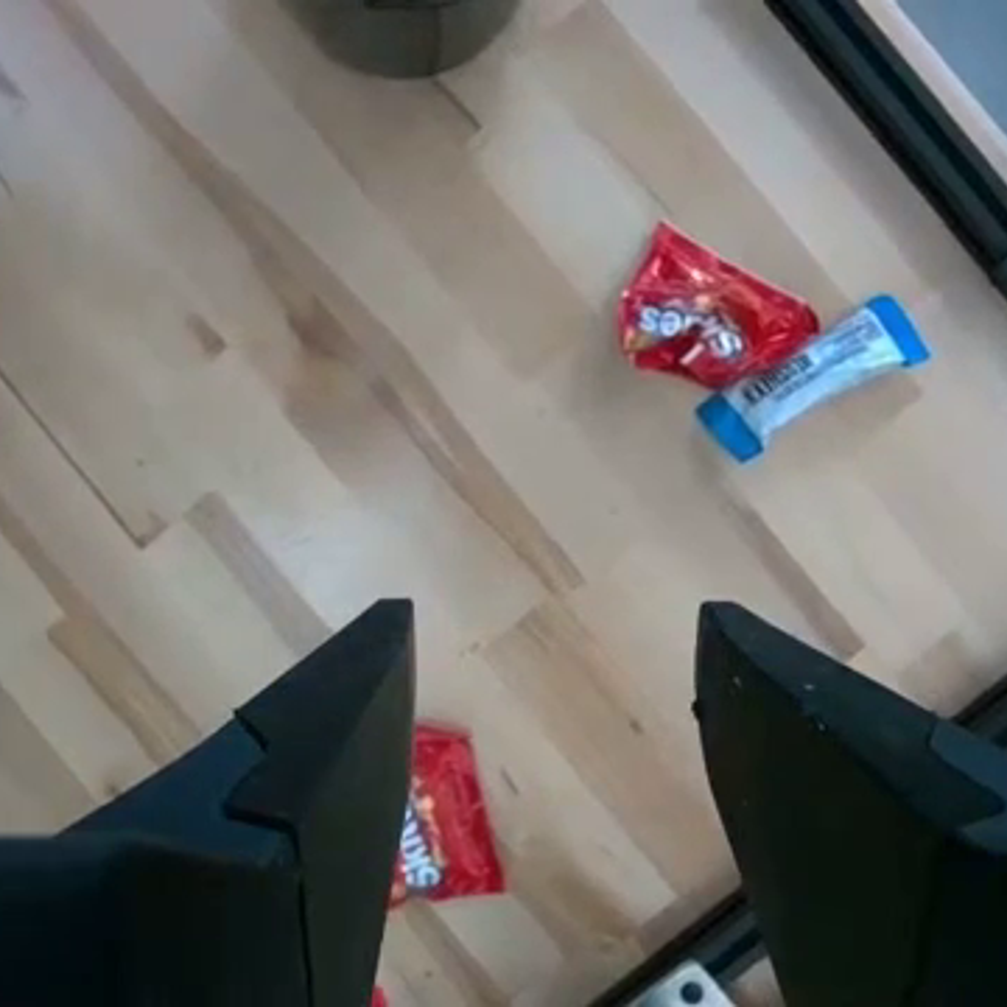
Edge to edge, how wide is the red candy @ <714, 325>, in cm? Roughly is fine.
7 cm
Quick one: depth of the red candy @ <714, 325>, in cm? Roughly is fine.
37 cm
